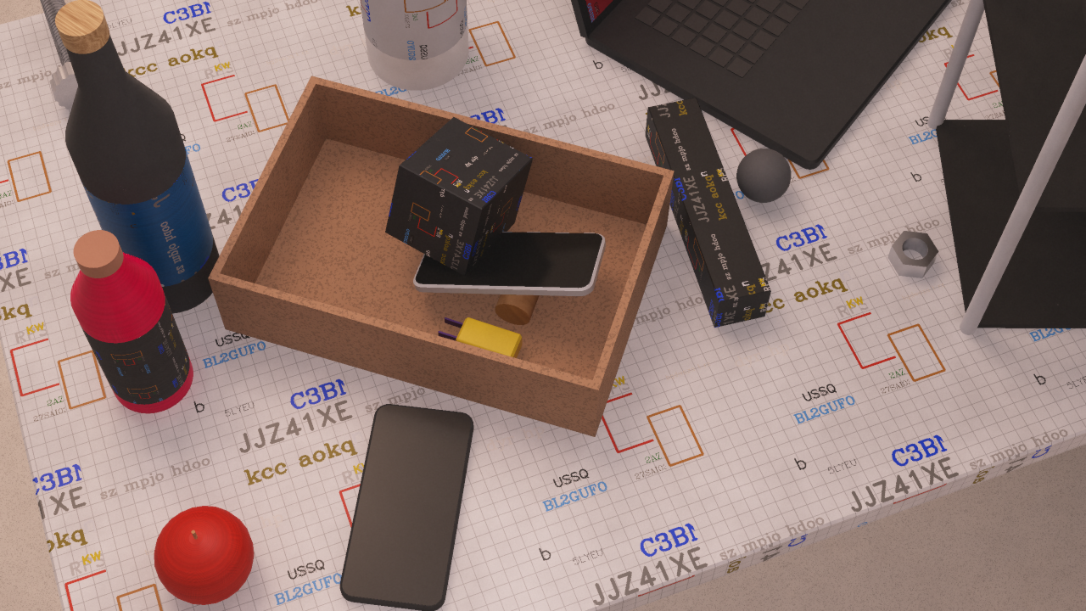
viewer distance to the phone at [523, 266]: 1.19 m
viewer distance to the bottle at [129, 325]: 1.07 m
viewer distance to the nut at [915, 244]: 1.25 m
